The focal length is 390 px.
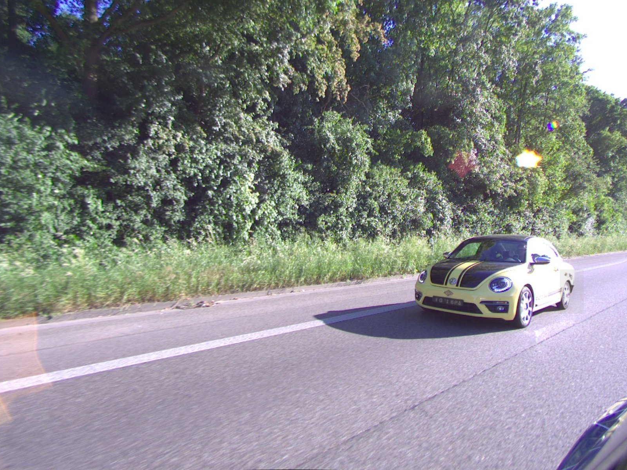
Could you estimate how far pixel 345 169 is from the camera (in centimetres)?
1624

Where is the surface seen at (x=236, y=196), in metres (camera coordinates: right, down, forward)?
(-2.46, -1.18, 12.36)

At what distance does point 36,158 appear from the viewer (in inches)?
350

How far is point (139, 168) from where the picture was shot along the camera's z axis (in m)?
10.7

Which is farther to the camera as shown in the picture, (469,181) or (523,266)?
(469,181)

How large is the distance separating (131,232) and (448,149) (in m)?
19.7

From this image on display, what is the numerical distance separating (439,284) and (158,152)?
954cm

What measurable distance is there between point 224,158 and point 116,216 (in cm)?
392

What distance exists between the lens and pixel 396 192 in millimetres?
18493

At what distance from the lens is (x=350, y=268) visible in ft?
38.3

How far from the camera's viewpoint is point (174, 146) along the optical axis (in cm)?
1300

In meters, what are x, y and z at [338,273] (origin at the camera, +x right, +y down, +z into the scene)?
(0.72, 1.08, 11.30)

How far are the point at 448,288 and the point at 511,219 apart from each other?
2283cm

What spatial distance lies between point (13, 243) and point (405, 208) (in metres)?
15.3

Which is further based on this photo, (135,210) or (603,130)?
(603,130)

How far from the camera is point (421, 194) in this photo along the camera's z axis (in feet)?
64.8

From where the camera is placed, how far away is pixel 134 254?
9.17 meters

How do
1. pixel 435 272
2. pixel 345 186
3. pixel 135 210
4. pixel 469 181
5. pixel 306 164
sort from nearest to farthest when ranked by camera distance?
pixel 435 272
pixel 135 210
pixel 306 164
pixel 345 186
pixel 469 181

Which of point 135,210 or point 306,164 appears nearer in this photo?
point 135,210

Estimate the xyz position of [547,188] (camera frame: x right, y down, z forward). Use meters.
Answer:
(16.22, -3.13, 27.93)

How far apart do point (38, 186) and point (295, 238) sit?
823 cm

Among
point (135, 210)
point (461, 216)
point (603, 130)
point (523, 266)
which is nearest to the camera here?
point (523, 266)

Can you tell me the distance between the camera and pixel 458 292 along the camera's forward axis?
6.67 m
